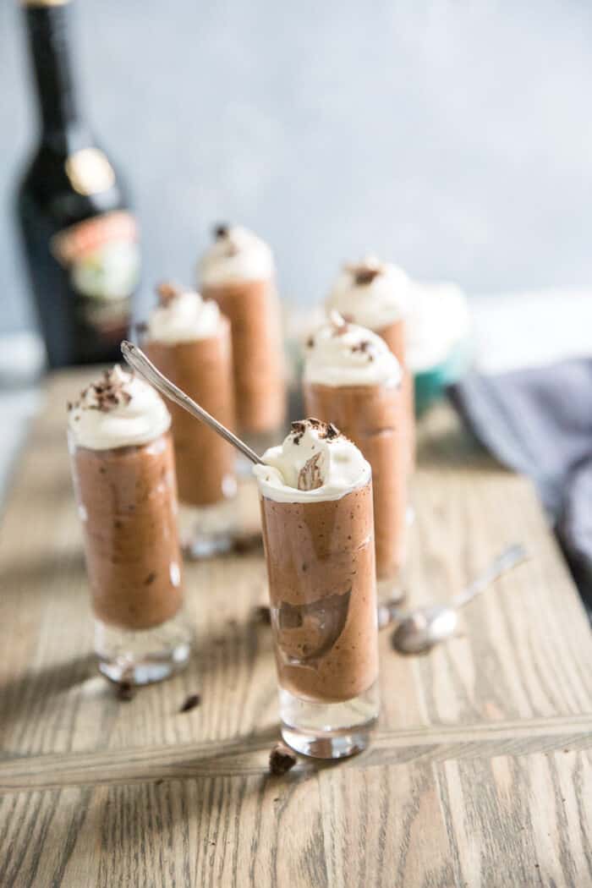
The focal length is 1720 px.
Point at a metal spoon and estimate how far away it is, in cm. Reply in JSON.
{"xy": [180, 396], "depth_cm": 60.4}
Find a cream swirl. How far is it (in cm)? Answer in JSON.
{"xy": [311, 465], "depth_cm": 61.5}
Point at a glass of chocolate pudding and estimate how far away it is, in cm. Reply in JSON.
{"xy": [322, 589], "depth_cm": 62.0}
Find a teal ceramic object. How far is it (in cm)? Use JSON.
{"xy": [442, 375], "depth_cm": 91.5}
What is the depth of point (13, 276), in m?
1.15
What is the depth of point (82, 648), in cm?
73.2
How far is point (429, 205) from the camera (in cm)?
114.4
